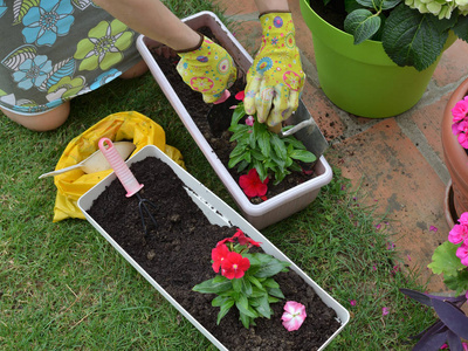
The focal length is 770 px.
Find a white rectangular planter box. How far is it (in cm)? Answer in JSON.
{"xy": [242, 201], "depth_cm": 163.6}
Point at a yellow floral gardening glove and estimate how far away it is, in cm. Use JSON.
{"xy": [275, 71], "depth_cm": 160.4}
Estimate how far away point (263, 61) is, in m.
1.627
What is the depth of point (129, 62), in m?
1.952
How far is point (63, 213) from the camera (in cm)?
181.7
